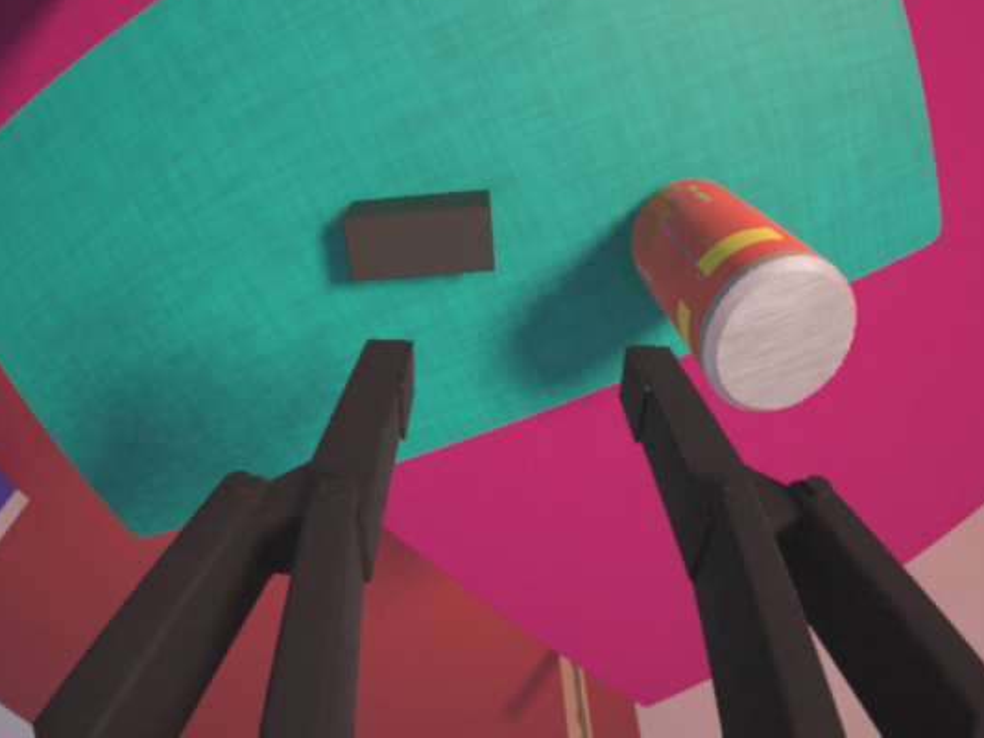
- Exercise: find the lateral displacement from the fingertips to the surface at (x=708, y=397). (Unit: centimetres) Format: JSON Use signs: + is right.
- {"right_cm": 13.2}
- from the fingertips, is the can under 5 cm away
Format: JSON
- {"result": false}
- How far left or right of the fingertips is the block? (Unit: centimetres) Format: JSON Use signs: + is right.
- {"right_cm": -3.8}
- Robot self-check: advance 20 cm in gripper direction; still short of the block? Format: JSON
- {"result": false}
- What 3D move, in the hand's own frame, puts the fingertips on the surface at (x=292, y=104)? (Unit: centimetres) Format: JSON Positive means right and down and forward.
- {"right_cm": -10.4, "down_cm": -4.9, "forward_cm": 17.7}
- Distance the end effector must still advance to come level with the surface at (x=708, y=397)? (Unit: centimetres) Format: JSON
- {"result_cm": 18.6}
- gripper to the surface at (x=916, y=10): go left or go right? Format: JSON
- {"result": "right"}
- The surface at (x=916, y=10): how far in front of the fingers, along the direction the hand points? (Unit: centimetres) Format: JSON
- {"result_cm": 18.1}
